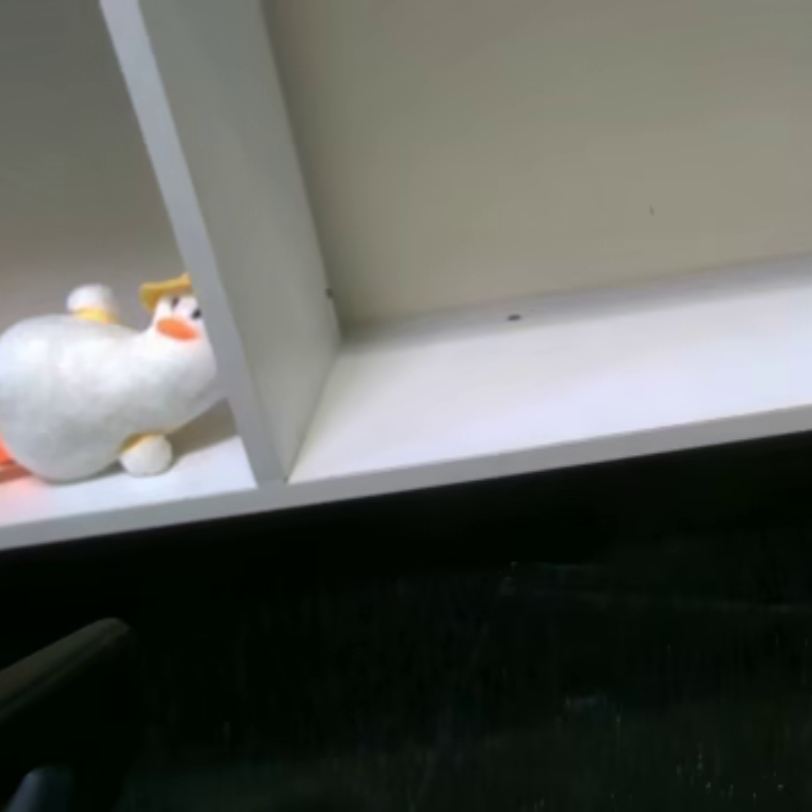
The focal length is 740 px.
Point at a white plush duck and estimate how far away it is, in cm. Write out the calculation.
Location: (95, 386)
Edge pixels: (37, 318), (60, 479)
Apparent size = √((60 - 37)² + (479 - 318)²) = 163 px
Physical size ≈ 7.6 cm
Distance from the camera = focal length · physical size / apparent size = 740 · 7.6 / 163 = 34.5 cm
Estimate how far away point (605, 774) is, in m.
0.272
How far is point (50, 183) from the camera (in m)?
0.425
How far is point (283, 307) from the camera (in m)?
0.355
